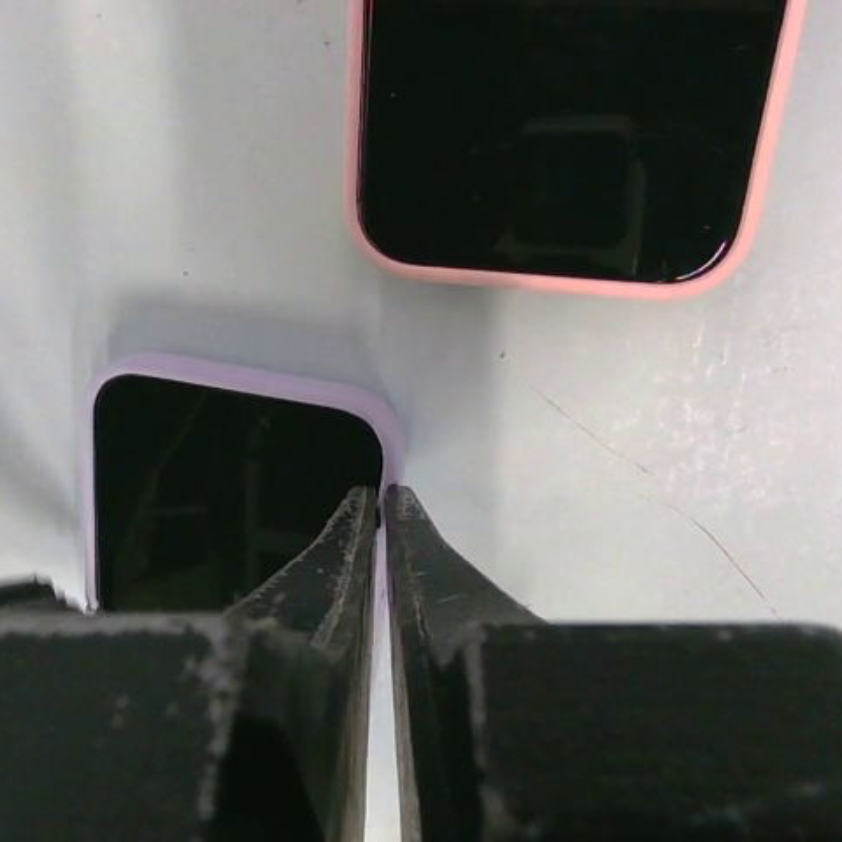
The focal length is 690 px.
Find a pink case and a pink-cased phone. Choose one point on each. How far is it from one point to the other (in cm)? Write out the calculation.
Pink case: pixel (756, 174), depth ≈ 12.1 cm
Pink-cased phone: pixel (546, 148), depth ≈ 12.7 cm
Offset in the image plane ≈ 3.7 cm
Depth offset = 12.7 − 12.1 = 0.6 cm
Total distance = √(offset in the image plane² + depth offset²) = √(3.7² + 0.6²) = 3.7 cm
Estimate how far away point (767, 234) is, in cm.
13.3
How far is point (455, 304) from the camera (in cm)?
15.0
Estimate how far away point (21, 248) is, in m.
0.170
